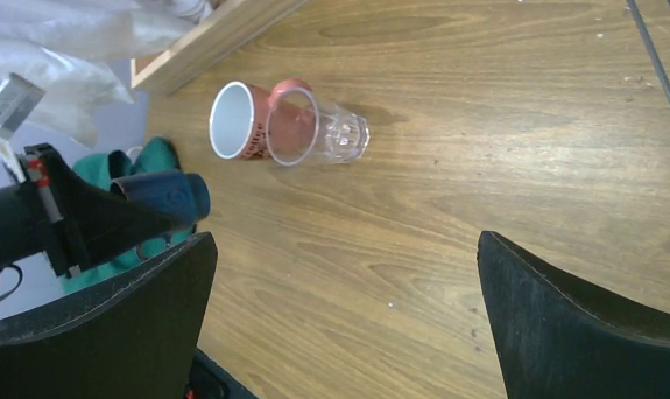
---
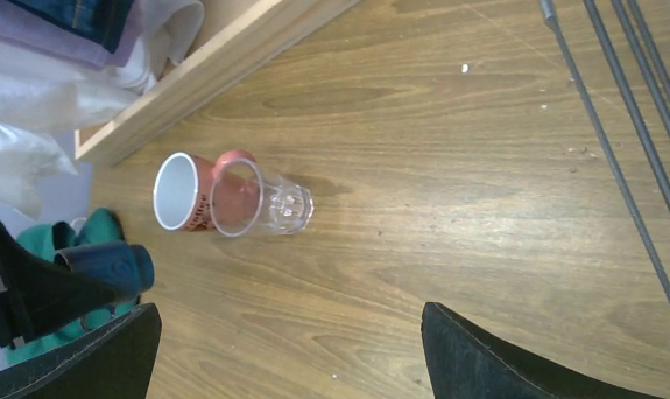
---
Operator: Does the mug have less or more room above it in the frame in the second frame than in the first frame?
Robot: more
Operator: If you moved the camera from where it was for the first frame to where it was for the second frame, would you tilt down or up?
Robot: up
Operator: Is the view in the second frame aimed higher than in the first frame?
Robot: yes
